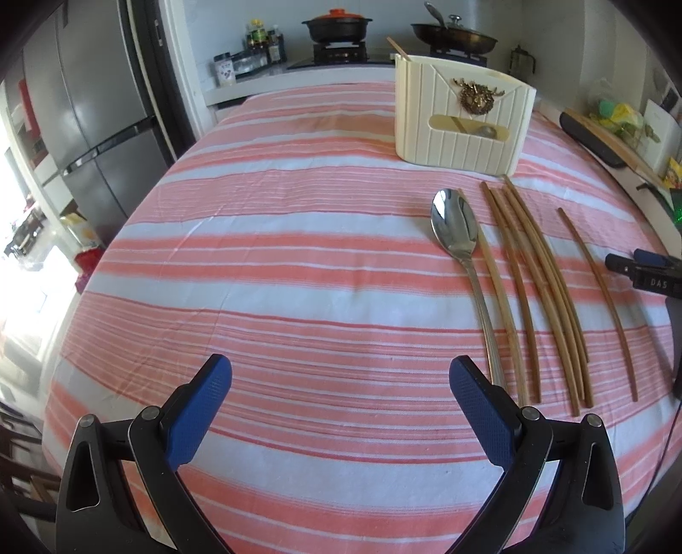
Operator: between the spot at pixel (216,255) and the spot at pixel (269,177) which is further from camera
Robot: The spot at pixel (269,177)
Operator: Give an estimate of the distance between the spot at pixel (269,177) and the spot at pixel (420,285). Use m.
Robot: 0.209 meters
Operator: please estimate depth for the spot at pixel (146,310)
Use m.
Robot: 0.180 meters
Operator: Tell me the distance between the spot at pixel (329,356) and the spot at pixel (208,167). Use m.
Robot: 0.322 meters
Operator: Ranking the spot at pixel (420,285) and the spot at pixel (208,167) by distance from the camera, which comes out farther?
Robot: The spot at pixel (208,167)
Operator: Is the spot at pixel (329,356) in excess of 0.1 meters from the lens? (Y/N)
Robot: Y
